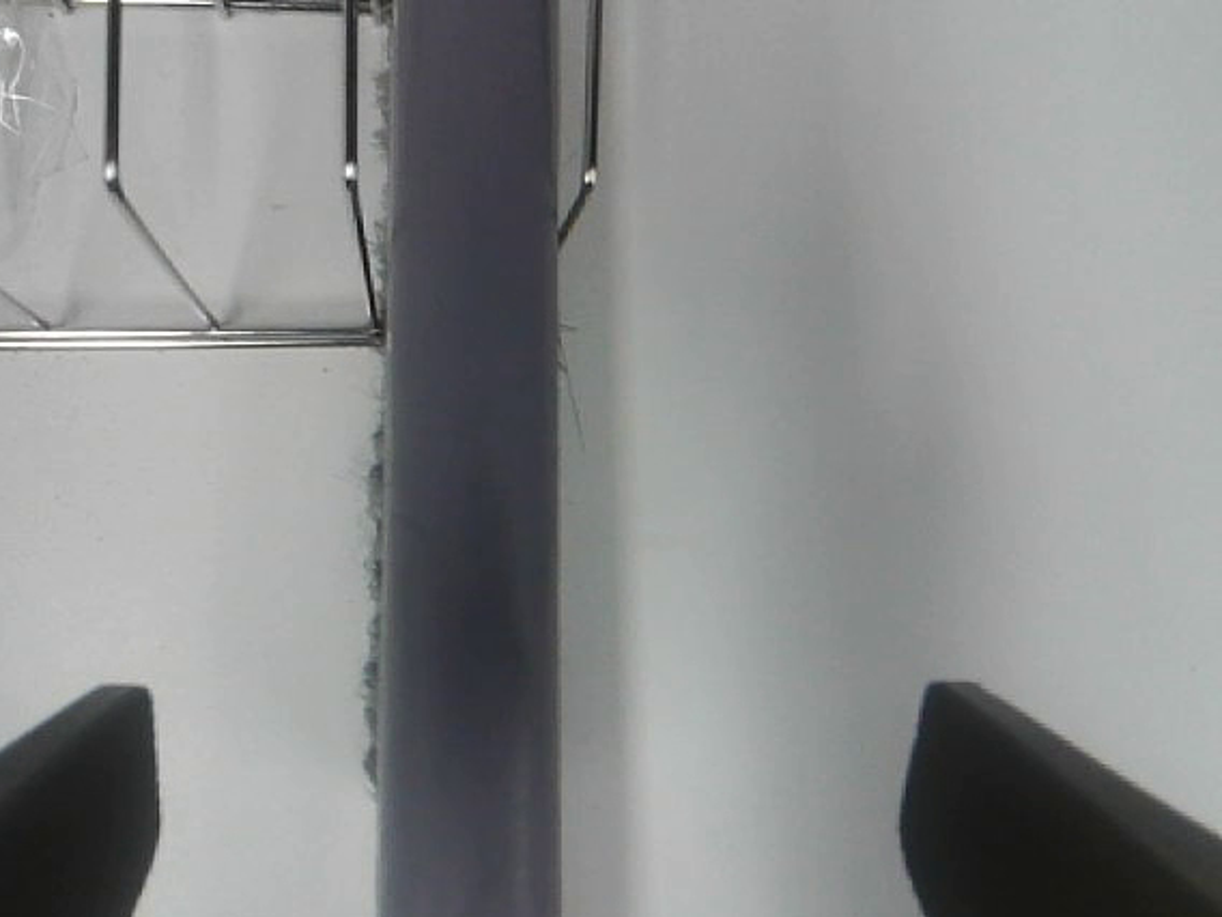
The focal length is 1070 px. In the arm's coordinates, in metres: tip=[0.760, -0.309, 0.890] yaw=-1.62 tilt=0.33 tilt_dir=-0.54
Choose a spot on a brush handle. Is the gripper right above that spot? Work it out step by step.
Brush handle: pixel (472, 560)
Where the gripper would land: (483, 664)
Offset right in the picture ≈ -0.002 m
Offset up in the picture ≈ 0.015 m
Picture right, in the arm's axes = (cos(yaw), sin(yaw)) = (cos(-1.62), sin(-1.62)) = (-0.049, -0.999)
Picture up, in the arm's axes = (-sin(yaw), cos(yaw)) = (0.999, -0.049)
Move = offset right * picture right + offset up * picture up = -0.002 * (-0.049, -0.999) + 0.015 * (0.999, -0.049) = (0.015, 0.001) m
Target = tip + move = (0.760, -0.309) + (0.015, 0.001) = (0.775, -0.308) m
Length of the move = sqrt(0.015^2 + 0.001^2) = 0.015 m
Lined up (within 0.02 m)? 0.015 < 0.02, so yes
